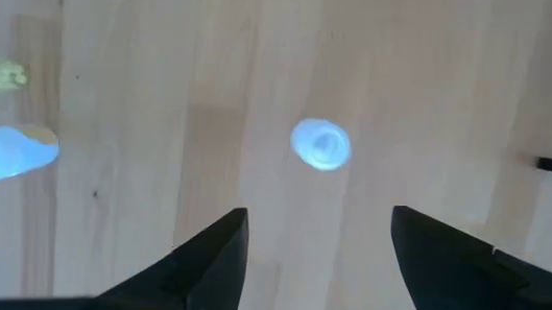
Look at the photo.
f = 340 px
**Question:** The bottle @ (1, 151), left of the hand or right of it?
**Answer:** In the photo, the bottle @ (1, 151) is found to the left of the gripper.

**Question:** What forward advance puts the fingertips level with the bottle @ (1, 151)?
**Answer:** The approach-axis offset between the TCP and the bottle @ (1, 151) is 9.8 cm.

